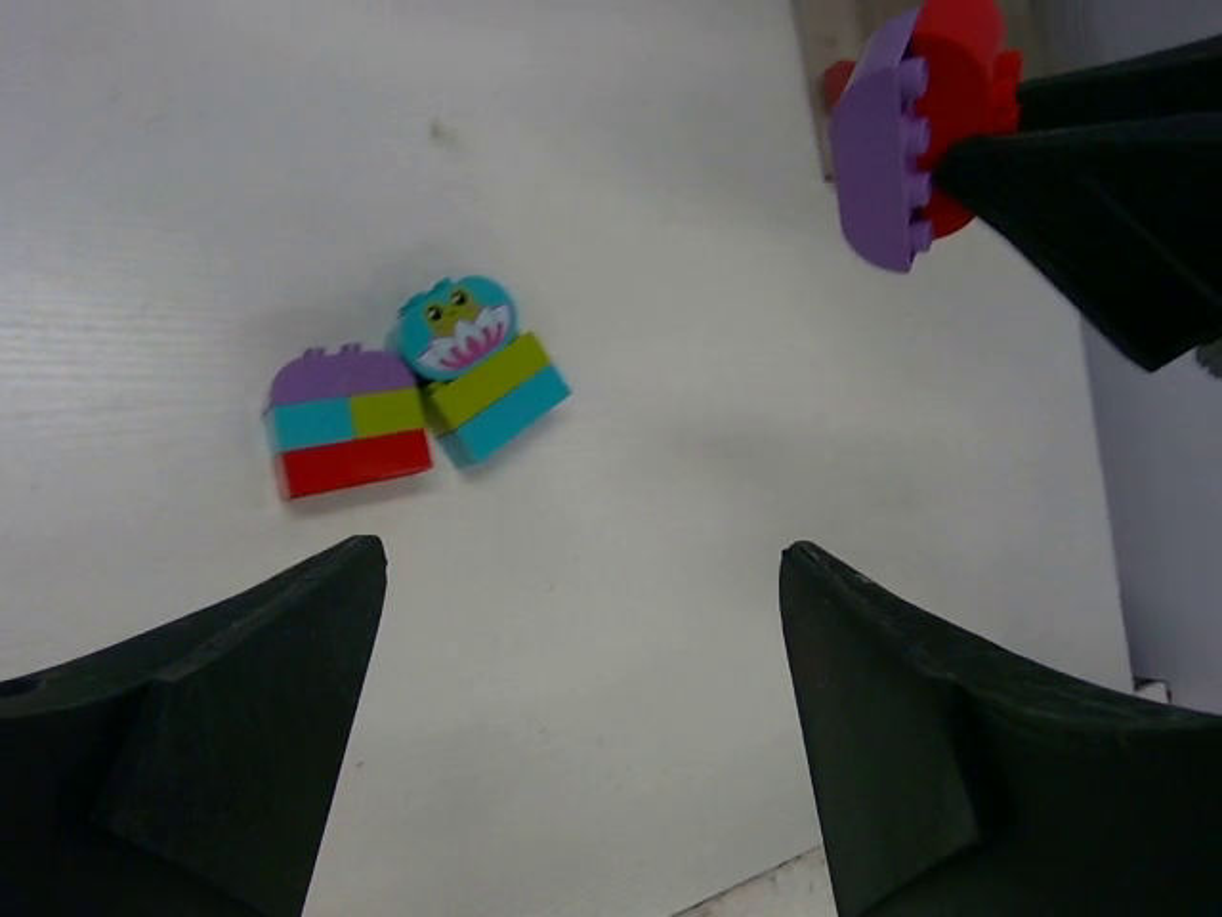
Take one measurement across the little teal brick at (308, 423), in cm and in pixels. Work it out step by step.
True span ≈ 3.3 cm
Endpoints: (269, 430), (352, 417)
Span in the image = √((352 − 269)² + (430 − 417)²) = 84 px
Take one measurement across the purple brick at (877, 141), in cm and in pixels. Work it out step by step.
True span ≈ 2.5 cm
Endpoints: (831, 143), (928, 140)
Span in the image = √((928 − 831)² + (143 − 140)²) = 97 px
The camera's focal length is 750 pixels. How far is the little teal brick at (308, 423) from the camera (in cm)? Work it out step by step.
Distance = focal length × true span / span in the image = 750 × 3.3 / 84 = 29.5 cm
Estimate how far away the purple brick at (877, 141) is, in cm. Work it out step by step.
Distance = focal length × true span / span in the image = 750 × 2.5 / 97 = 19.3 cm
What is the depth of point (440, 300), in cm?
34.6
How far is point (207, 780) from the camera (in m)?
0.085
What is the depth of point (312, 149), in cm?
35.3
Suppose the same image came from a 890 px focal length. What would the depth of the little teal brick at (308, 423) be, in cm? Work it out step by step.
Distance = focal length × true span / span in the image = 890 × 3.3 / 84 = 35.0 cm
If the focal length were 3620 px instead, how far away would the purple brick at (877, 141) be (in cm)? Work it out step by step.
Distance = focal length × true span / span in the image = 3620 × 2.5 / 97 = 93.3 cm
